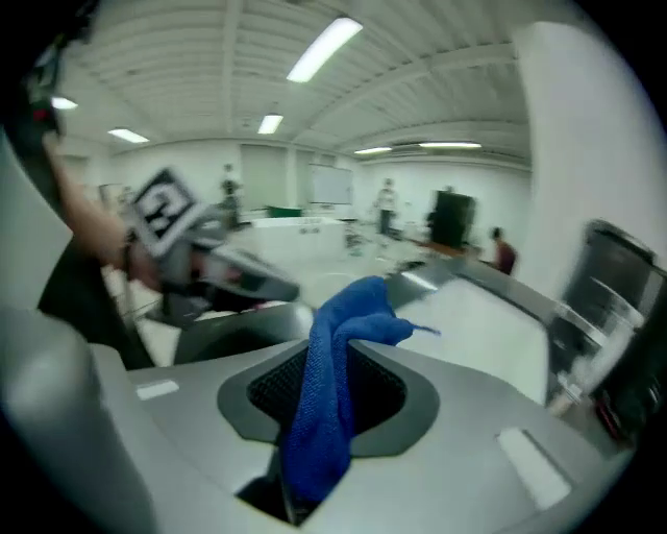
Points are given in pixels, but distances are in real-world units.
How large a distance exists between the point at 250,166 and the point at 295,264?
155.59 inches

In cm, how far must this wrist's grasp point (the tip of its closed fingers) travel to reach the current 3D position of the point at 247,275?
9.1

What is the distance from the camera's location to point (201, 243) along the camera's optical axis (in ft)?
0.356

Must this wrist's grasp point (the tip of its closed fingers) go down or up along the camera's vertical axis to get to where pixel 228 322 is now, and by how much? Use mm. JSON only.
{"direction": "down", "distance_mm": 36}

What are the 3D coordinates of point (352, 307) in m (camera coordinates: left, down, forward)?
(-0.016, 0.033, 0.122)

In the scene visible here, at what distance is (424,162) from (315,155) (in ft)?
11.602

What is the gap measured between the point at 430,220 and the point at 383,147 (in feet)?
13.260

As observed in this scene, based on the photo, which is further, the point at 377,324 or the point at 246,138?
the point at 246,138

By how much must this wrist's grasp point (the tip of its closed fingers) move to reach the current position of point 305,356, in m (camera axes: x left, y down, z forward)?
(0.011, 0.006, -0.011)

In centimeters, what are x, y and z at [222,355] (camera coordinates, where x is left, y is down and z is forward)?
(14.3, 11.6, 16.4)

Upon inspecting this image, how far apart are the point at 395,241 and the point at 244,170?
503.7 cm

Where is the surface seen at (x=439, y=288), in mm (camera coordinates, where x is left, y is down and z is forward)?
(-281, 60, 371)

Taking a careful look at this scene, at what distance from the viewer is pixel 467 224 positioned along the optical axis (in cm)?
113.3

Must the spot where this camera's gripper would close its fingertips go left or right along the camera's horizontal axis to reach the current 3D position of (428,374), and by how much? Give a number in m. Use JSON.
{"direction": "right", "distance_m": 0.051}

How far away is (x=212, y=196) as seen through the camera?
3.789 m

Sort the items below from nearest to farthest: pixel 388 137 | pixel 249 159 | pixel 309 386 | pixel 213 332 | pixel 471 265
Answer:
pixel 309 386 → pixel 213 332 → pixel 471 265 → pixel 388 137 → pixel 249 159

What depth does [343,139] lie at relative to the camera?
13.271ft

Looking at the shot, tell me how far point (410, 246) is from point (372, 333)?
14.015 feet

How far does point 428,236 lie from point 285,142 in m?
5.255

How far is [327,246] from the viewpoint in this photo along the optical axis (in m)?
2.826

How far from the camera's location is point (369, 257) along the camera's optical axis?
3.047 meters

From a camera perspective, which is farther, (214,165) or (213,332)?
(214,165)

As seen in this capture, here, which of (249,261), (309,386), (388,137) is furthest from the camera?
(388,137)

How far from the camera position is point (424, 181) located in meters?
3.977

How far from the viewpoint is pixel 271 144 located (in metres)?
4.071

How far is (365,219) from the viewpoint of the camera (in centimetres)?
521.9

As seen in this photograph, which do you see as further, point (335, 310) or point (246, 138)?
point (246, 138)
